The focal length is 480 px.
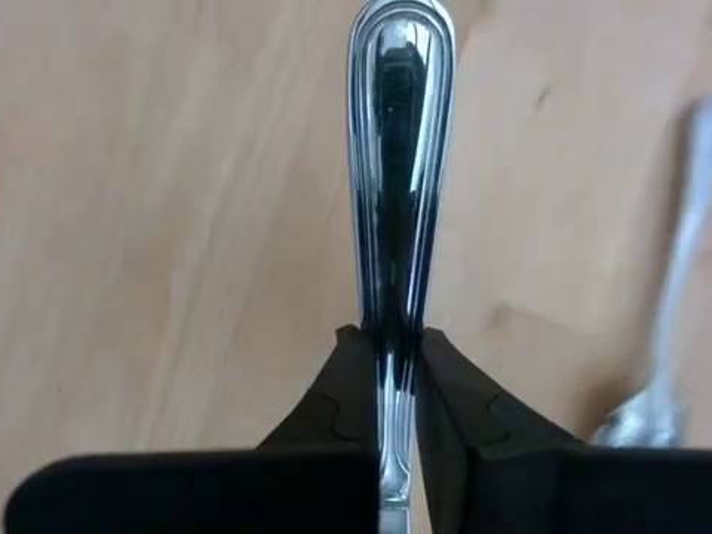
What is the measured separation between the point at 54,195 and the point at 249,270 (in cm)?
7.1

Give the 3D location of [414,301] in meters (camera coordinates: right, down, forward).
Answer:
(0.012, 0.007, 0.102)

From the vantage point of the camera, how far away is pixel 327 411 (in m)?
0.069

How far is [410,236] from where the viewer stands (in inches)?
3.89

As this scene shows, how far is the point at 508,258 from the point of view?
190 millimetres

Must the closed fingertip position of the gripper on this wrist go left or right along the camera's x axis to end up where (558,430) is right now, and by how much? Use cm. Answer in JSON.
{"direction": "right", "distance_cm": 2.1}

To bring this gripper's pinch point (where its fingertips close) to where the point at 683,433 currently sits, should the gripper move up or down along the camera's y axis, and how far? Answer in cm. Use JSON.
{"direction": "down", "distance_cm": 5.2}

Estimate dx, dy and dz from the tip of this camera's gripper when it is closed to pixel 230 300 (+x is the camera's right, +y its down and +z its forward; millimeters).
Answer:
(-52, -7, 64)

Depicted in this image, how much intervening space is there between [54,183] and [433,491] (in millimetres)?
159

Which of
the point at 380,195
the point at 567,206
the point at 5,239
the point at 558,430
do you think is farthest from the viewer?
the point at 567,206

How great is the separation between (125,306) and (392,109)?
0.403ft

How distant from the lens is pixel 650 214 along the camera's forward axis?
0.655 ft

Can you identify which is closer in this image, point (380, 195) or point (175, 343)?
point (380, 195)

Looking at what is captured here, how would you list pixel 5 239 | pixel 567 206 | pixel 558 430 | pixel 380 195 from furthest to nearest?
pixel 567 206 → pixel 5 239 → pixel 380 195 → pixel 558 430

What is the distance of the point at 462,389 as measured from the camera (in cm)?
7.8

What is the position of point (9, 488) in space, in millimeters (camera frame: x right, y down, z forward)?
(-122, 78, 163)

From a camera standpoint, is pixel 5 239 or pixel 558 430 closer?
pixel 558 430

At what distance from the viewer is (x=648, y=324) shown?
202 millimetres

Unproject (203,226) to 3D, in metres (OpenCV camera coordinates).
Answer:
(-0.054, -0.015, 0.170)

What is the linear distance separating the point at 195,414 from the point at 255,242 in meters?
0.067

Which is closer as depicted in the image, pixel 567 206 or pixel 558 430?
pixel 558 430

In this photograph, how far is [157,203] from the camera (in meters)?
0.167

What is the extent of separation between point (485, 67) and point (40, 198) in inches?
6.59

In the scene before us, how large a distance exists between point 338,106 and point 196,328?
9.6cm

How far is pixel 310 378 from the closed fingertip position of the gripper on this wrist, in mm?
78

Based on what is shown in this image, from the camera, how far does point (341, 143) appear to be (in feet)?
0.579

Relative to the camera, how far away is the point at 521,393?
0.639 feet
